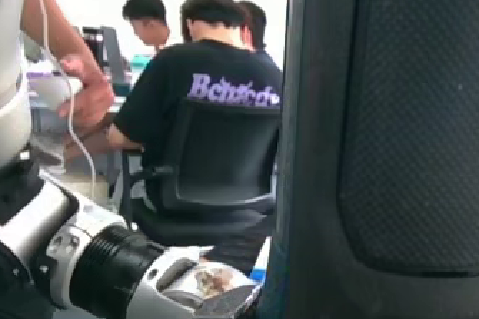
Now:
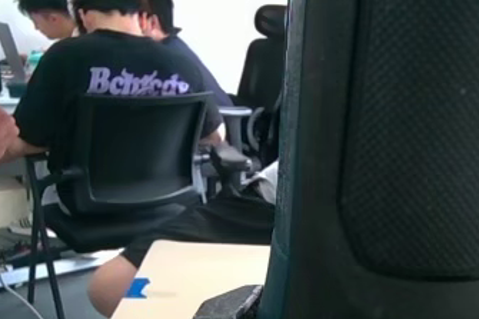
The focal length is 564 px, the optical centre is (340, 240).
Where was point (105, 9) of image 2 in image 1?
[211, 20]
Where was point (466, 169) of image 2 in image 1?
on the gripper
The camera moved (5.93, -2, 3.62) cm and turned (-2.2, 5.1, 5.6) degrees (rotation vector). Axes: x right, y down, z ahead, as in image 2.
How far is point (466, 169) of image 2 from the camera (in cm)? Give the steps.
Same point in image 1: it moves with the camera, so can't triangulate
Depth by eye ≈ 6.2 cm
